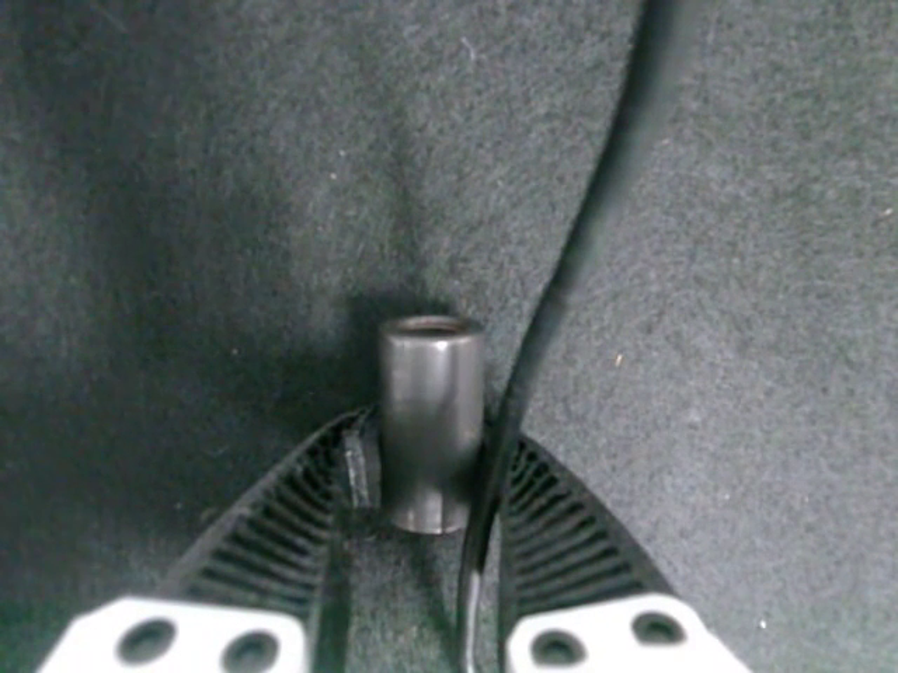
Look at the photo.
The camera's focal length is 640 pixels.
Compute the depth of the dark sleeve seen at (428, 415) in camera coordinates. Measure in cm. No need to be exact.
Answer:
It's about 10 centimetres away.
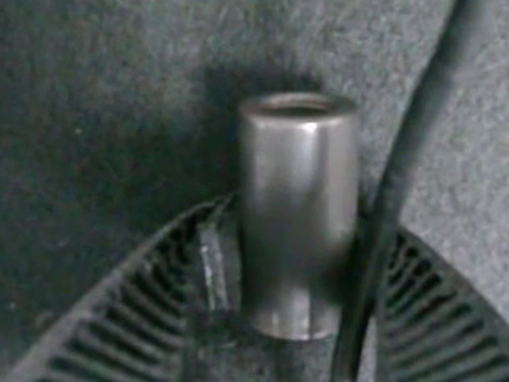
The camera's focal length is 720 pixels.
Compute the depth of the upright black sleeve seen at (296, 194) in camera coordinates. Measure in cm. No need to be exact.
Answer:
It's about 10 centimetres away.
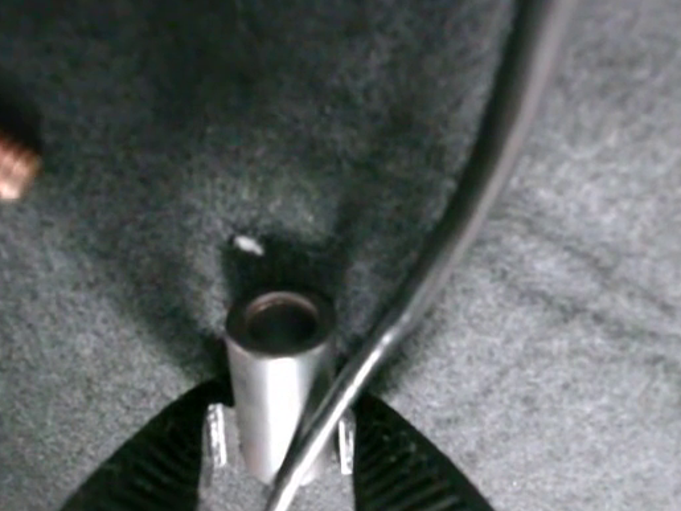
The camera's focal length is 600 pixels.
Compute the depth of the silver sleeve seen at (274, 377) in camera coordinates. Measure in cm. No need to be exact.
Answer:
It's about 10 centimetres away.
